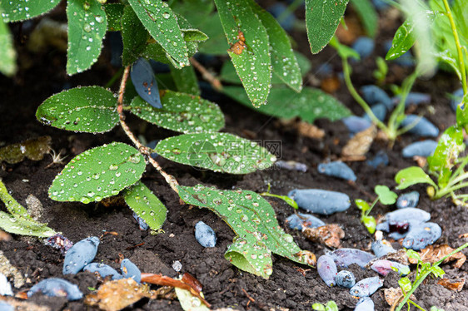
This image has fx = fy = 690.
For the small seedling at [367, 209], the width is 2 cm.
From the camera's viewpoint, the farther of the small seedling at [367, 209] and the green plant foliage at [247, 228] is the small seedling.
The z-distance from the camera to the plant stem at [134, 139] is 27 cm.
